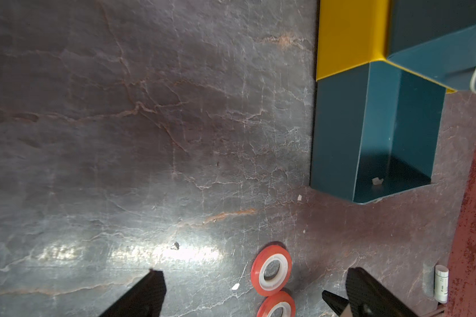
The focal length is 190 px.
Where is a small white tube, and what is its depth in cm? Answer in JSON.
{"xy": [441, 271], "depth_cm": 49.8}
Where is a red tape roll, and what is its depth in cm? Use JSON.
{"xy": [266, 286], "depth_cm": 21.8}
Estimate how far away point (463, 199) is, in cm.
61.2
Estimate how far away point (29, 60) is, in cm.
11.2
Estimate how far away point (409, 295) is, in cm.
44.6
